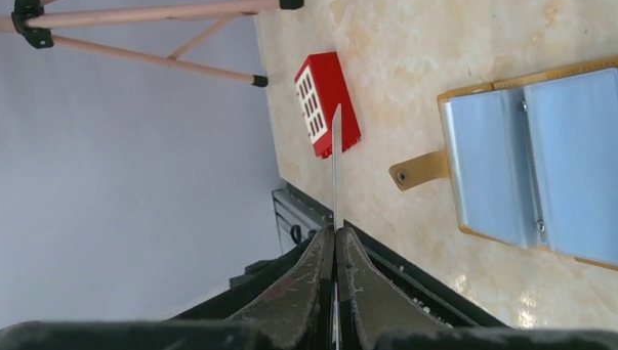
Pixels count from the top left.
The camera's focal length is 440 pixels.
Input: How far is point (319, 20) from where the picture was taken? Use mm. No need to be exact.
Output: 491
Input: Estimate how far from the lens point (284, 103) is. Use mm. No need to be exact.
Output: 678
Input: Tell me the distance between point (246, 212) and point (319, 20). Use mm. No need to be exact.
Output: 451
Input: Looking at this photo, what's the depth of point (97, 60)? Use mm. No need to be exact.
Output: 715
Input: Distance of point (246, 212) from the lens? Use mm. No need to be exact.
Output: 851
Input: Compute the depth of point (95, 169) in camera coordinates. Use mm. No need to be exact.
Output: 746
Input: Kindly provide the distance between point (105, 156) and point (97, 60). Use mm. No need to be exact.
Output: 150
